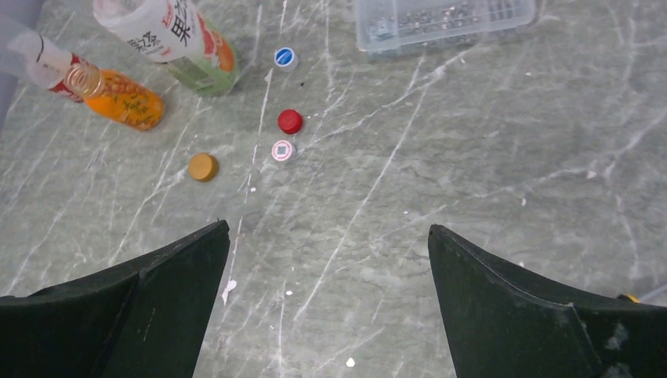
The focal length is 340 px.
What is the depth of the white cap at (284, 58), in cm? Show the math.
Physical size ≈ 3.5 cm
Endpoints: (279, 49), (292, 70)
Size in the image = sqrt((292 - 279)^2 + (70 - 49)^2) = 25 px
Depth = focal length * physical size / size in the image = 340 * 3.5 / 25 = 47.6 cm
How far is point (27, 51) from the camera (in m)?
0.41
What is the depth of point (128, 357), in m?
0.08
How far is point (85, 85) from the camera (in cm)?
41.9
